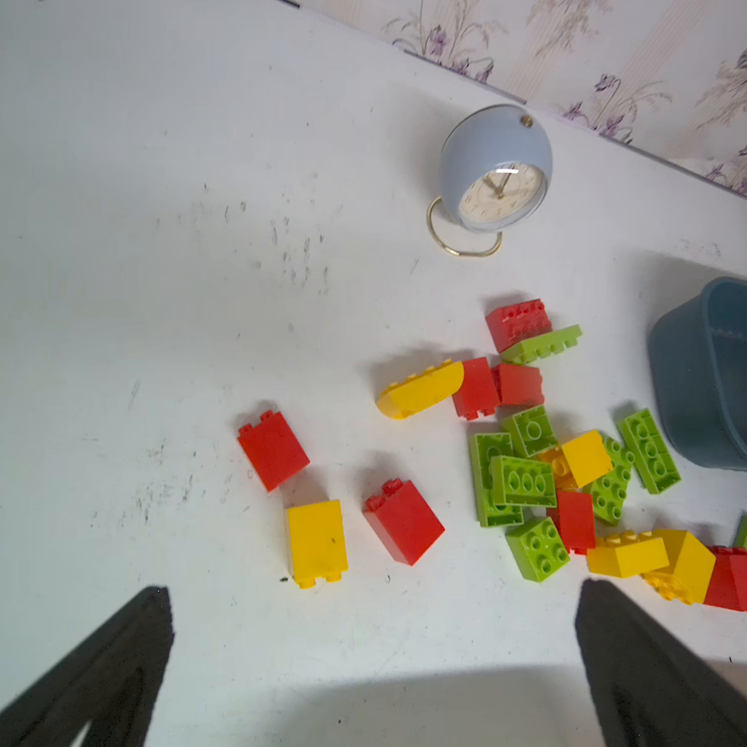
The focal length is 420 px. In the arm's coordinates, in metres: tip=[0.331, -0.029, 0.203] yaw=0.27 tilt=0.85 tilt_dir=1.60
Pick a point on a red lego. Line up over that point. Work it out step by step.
Red lego: at (404, 522)
Where the gripper would land: (296, 563)
Gap right in the image ≈ 0.067 m
Gap up in the image ≈ 0.021 m
Image right, in the arm's axes = (cos(yaw), sin(yaw)) = (cos(0.27), sin(0.27)) = (0.964, 0.267)
Image up, in the arm's axes = (-sin(yaw), cos(yaw)) = (-0.267, 0.964)
Move = gap right · image right + gap up · image up = 0.067 · (0.964, 0.267) + 0.021 · (-0.267, 0.964) = (0.059, 0.038) m
New position = tip + move = (0.331, -0.029) + (0.059, 0.038) = (0.390, 0.009) m
Length of the move = √(0.059² + 0.038²) = 0.070 m
Lined up before moving (within 0.02 m)? 0.070 ≥ 0.02, so no
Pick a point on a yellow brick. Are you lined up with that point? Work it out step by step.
Yellow brick: at (313, 522)
Where the gripper would land: (296, 563)
Gap right in the image ≈ 0.009 m
Gap up in the image ≈ 0.020 m
Image right, in the arm's axes = (cos(yaw), sin(yaw)) = (cos(0.27), sin(0.27)) = (0.964, 0.267)
Image up, in the arm's axes = (-sin(yaw), cos(yaw)) = (-0.267, 0.964)
Move = gap right · image right + gap up · image up = 0.009 · (0.964, 0.267) + 0.020 · (-0.267, 0.964) = (0.003, 0.022) m
New position = tip + move = (0.331, -0.029) + (0.003, 0.022) = (0.334, -0.007) m
Length of the move = √(0.003² + 0.022²) = 0.022 m
Lined up (within 0.02 m)? 0.022 ≥ 0.02, so no
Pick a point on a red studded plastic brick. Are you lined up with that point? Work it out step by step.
Red studded plastic brick: at (736, 582)
Where the gripper would land: (296, 563)
Gap right in the image ≈ 0.346 m
Gap up in the image ≈ -0.021 m
Image right, in the arm's axes = (cos(yaw), sin(yaw)) = (cos(0.27), sin(0.27)) = (0.964, 0.267)
Image up, in the arm's axes = (-sin(yaw), cos(yaw)) = (-0.267, 0.964)
Move = gap right · image right + gap up · image up = 0.346 · (0.964, 0.267) + (-0.021) · (-0.267, 0.964) = (0.339, 0.072) m
New position = tip + move = (0.331, -0.029) + (0.339, 0.072) = (0.670, 0.043) m
Length of the move = √(0.339² + 0.072²) = 0.347 m
Lined up (within 0.02 m)? 0.347 ≥ 0.02, so no
